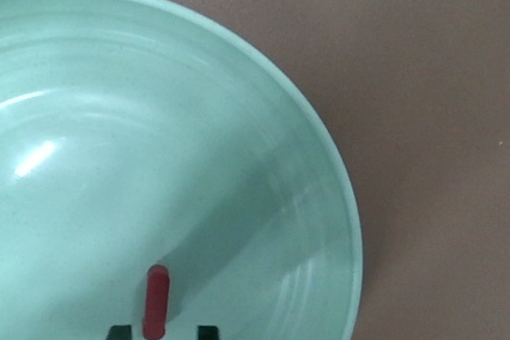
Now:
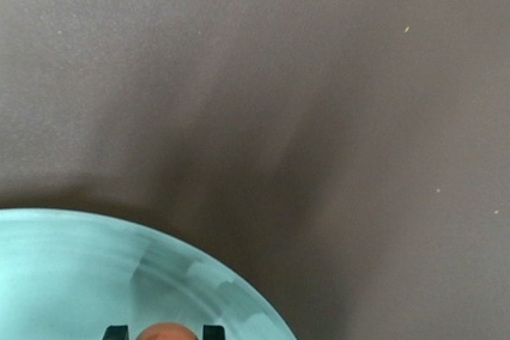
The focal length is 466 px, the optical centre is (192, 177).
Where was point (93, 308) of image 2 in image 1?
[172, 142]
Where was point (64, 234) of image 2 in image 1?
[176, 53]
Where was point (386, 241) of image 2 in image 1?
[442, 174]
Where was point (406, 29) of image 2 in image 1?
out of view
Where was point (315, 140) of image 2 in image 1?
[409, 57]
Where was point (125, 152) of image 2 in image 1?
[244, 8]
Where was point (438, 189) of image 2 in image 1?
[501, 141]
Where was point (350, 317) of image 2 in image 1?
[390, 237]
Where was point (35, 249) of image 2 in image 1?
[143, 63]
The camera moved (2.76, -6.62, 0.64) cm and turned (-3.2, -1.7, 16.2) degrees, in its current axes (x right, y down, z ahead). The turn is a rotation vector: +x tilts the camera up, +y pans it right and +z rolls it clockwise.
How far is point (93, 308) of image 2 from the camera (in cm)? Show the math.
Match in image 1: (172, 142)
Lens distortion: small
Without the rotation = (172, 142) rotated by (3.2, 1.7, -16.2) degrees = (173, 121)
Shift in y = 121 - 308 = -187 px
Pixels from centre = 121 - 177 = -56 px
Depth = (focal length * move down - pixels from centre * move ahead) / shift = (466 * (-6.62) - (-56) * 0.64) / (-187) = (-3084.92 - (-35.84)) / (-187) = -3049.08 / (-187) = 16.3 cm
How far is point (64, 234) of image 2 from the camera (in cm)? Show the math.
Match in image 1: (176, 53)
Lens distortion: small
Without the rotation = (176, 53) rotated by (3.2, 1.7, -16.2) degrees = (151, 33)
Shift in y = 33 - 234 = -201 px
Pixels from centre = 33 - 177 = -144 px
Depth = (focal length * move down - pixels from centre * move ahead) / shift = (466 * (-6.62) - (-144) * 0.64) / (-201) = (-3084.92 - (-92.16)) / (-201) = -2992.76 / (-201) = 14.9 cm
